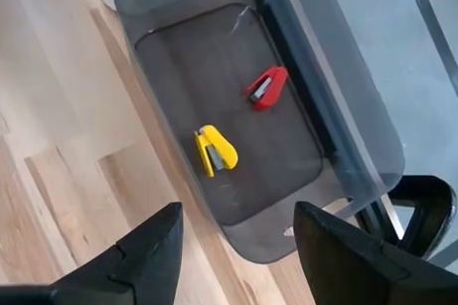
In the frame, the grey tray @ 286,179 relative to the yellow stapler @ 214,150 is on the right.
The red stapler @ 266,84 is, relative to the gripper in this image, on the right.
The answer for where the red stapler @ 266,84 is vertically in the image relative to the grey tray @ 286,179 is up.
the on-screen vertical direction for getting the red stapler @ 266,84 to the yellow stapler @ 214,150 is down
